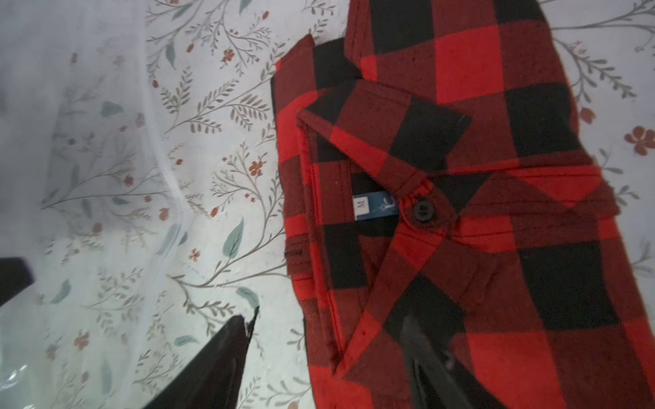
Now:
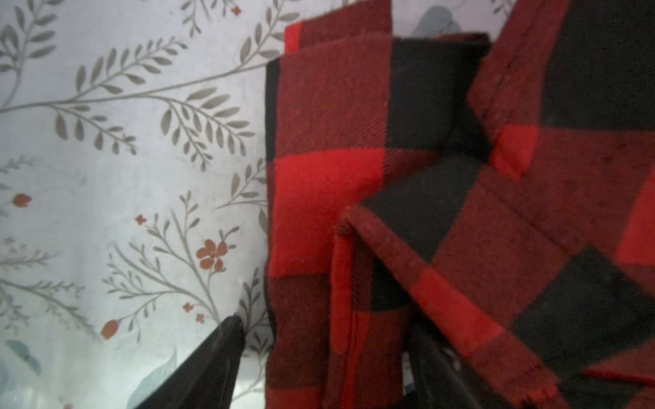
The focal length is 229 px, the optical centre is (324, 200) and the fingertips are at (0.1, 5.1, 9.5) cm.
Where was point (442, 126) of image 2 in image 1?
[342, 72]
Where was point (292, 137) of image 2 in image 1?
[282, 102]
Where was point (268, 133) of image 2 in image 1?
[273, 105]
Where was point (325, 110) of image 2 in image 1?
[291, 85]
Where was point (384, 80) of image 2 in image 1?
[311, 64]
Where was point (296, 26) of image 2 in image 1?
[282, 56]
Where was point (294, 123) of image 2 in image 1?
[282, 96]
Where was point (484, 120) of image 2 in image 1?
[352, 61]
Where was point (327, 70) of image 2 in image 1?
[290, 70]
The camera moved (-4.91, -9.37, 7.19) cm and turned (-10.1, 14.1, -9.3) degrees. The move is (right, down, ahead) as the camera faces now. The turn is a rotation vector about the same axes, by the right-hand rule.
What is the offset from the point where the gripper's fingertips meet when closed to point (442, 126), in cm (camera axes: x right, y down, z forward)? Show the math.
In image 1: (342, 72)
Lens distortion: small
With the camera's turn undone = (342, 72) rotated by (10.1, -14.1, 9.3) degrees = (311, 13)
Disparity in x = 311 - 442 = -131 px
Pixels from centre = 311 - 324 = -13 px
Depth = (focal length * move right - pixels from centre * move ahead) / disparity = (229 * (-4.91) - (-13) * 7.19) / (-131) = (-1124.39 - (-93.47)) / (-131) = -1030.92 / (-131) = 7.9 cm
Right of the camera = (x - centre x) * depth / focal length = (442 - 324) * 7.9 / 229 = 4.1 cm
Down from the camera = (y - centre y) * depth / focal length = (126 - 200) * 7.9 / 229 = -2.6 cm
Offset = (right, down, depth) - fingertips = (4.1, -2.6, 7.9) - (0.1, 5.1, 9.5) = (4.0, -7.7, -1.6) cm
Between the fingers? no
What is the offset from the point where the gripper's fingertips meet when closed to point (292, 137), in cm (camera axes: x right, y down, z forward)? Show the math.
In image 1: (282, 102)
Lens distortion: small, but non-square pixels can throw off triangulation
Estimated depth: about 8.6 cm
Right of the camera: about -1.2 cm
Down from the camera: about -2.2 cm
Offset = (right, down, depth) - fingertips = (-1.2, -2.2, 8.6) - (0.1, 5.1, 9.5) = (-1.3, -7.3, -0.9) cm
Between the fingers? no
